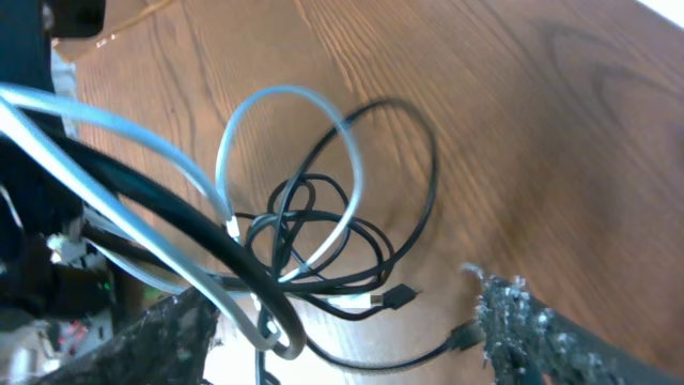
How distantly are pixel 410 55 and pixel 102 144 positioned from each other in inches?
20.80

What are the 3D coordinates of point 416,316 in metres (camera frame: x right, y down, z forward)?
(0.077, 0.124, 0.342)

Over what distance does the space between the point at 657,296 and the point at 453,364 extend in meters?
0.184

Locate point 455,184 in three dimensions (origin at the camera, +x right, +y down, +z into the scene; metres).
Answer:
(0.131, -0.007, 0.387)

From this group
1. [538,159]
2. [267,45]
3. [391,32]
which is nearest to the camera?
[538,159]

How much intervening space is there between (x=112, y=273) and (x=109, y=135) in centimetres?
27.3

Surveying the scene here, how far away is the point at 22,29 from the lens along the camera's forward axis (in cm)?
6.1

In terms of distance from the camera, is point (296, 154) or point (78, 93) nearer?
point (296, 154)

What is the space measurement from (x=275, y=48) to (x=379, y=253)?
15.21 inches

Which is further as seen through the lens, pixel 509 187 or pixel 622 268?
pixel 509 187

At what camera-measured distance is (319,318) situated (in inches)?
14.48

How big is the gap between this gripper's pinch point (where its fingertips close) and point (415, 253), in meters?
0.287

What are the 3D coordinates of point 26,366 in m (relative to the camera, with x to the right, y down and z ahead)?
(-0.341, 0.192, 0.377)

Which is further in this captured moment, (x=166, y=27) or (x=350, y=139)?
(x=166, y=27)

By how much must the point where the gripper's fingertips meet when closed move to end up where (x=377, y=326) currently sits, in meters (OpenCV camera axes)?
(0.040, 0.102, 0.254)

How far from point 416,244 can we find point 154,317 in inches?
12.84

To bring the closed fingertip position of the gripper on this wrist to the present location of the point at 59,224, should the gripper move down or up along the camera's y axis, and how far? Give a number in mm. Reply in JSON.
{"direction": "up", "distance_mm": 29}

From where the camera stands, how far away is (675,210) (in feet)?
1.048

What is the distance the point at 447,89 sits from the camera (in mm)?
443

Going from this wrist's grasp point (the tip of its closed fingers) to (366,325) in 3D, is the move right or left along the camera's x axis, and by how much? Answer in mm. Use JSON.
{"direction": "right", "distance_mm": 28}

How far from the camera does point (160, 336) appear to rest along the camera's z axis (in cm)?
6.8

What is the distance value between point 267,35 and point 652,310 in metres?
0.608

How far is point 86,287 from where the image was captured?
1.320ft

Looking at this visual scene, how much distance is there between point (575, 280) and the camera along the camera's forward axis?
31.8 centimetres

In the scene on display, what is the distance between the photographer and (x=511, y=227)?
353mm

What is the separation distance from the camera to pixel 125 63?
673mm

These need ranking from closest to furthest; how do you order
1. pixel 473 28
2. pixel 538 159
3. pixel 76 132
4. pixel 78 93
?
pixel 538 159, pixel 473 28, pixel 76 132, pixel 78 93
